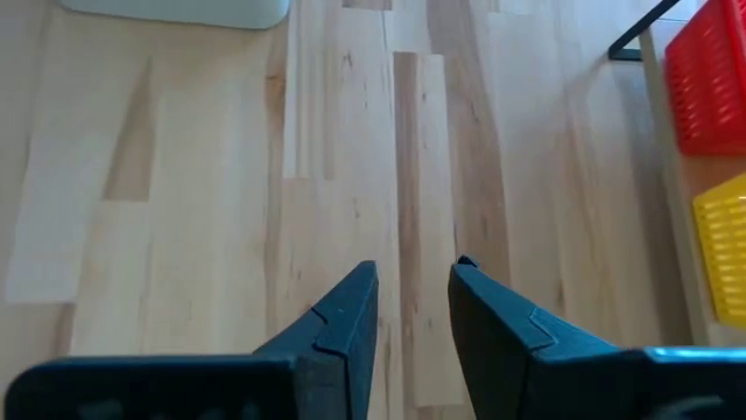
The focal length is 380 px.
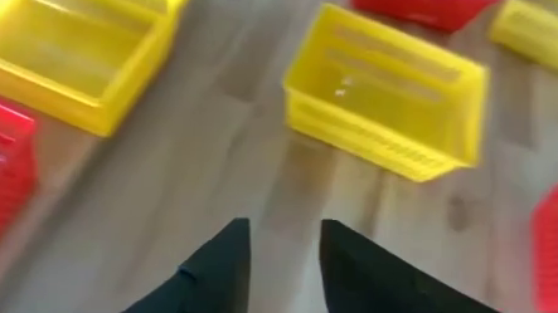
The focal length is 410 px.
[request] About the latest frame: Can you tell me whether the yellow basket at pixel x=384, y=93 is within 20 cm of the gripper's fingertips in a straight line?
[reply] No
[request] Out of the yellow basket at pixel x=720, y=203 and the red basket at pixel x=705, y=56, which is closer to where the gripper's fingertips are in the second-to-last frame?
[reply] yellow basket
